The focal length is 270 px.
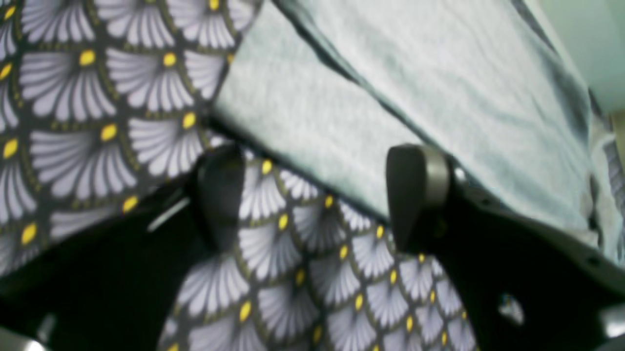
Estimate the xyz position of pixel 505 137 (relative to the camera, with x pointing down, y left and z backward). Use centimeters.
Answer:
(-4.2, -19.4, -27.2)

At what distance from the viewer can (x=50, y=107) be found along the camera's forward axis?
90 mm

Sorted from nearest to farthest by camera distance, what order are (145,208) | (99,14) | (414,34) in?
(145,208)
(99,14)
(414,34)

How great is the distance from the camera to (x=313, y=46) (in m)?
0.157

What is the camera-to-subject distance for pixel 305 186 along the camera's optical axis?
0.456 feet

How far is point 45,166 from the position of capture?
0.087 m

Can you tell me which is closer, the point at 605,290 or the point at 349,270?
the point at 605,290

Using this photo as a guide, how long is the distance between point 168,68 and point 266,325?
0.393 feet

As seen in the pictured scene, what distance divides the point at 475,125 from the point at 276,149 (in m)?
0.185

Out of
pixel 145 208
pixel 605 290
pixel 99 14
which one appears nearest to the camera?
pixel 605 290

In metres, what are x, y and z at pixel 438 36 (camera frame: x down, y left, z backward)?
(-0.128, -0.108, -0.237)

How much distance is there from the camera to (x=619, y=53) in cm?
47.9

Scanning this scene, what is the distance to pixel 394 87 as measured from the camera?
18.2 centimetres

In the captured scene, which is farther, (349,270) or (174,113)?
(349,270)

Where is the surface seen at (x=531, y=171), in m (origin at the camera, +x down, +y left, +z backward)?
(-0.008, -0.234, -0.289)

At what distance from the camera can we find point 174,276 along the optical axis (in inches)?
3.00

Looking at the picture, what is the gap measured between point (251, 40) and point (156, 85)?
53mm

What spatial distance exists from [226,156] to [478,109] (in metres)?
0.250

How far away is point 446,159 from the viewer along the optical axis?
8.0 centimetres

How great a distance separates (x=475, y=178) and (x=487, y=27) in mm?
204

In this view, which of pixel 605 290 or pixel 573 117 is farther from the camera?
pixel 573 117

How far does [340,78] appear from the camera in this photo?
16.2 centimetres

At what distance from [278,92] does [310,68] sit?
29 millimetres
